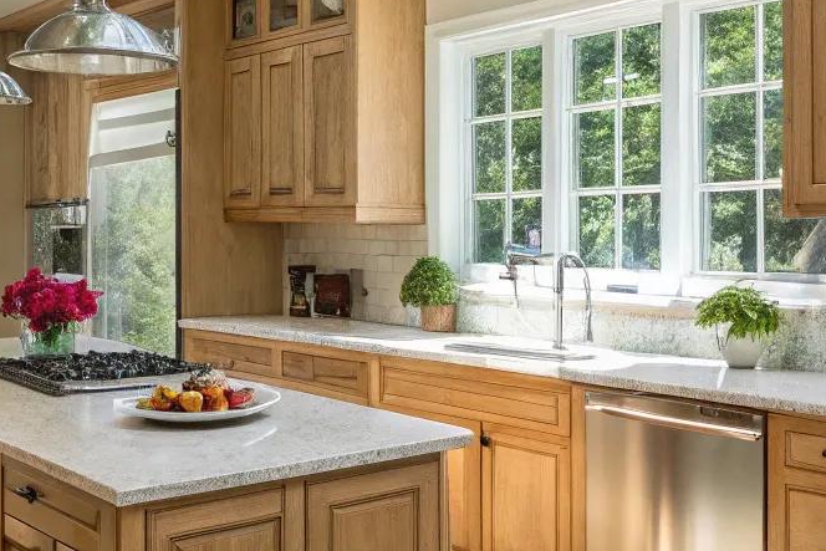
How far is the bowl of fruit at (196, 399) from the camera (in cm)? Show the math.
Edges: (114, 409), (278, 395)
Real size ≈ 37.7 cm
Size in pixels = √((278 - 114)² + (409 - 395)²) = 165 px
Focal length ≈ 1110 px
Depth = focal length · real size / size in pixels = 1110 · 37.7 / 165 = 253.6 cm
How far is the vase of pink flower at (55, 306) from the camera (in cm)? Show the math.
Edges: (0, 309), (98, 309)
Real size ≈ 29.0 cm
Size in pixels = 98 - 0 = 98 px
Depth = focal length · real size / size in pixels = 1110 · 29.0 / 98 = 328.5 cm
